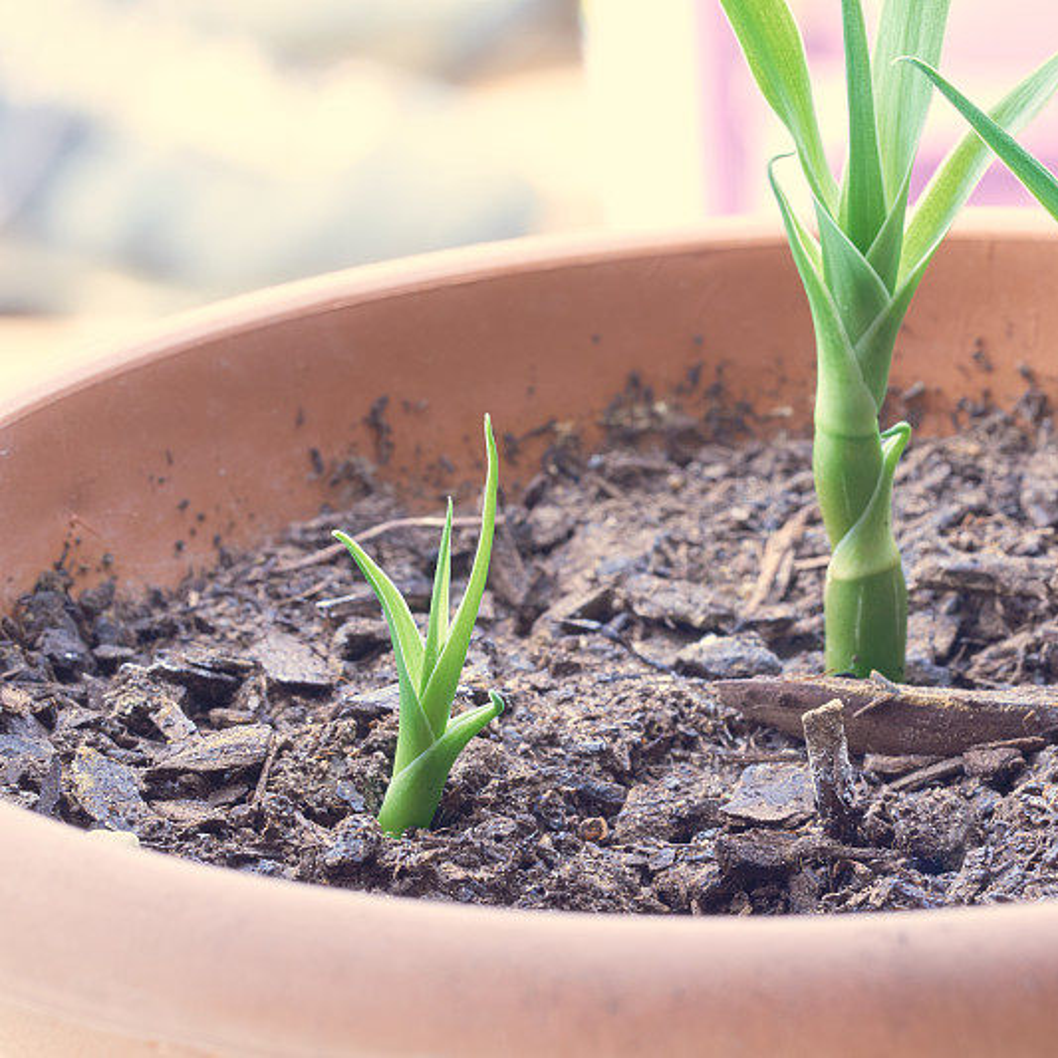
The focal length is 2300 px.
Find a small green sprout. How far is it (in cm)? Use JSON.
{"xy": [431, 669], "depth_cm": 46.6}
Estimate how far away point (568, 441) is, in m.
0.672
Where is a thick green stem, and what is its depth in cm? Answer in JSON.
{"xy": [862, 552], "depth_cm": 53.1}
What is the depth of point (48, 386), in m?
0.567
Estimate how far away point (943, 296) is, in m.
0.674
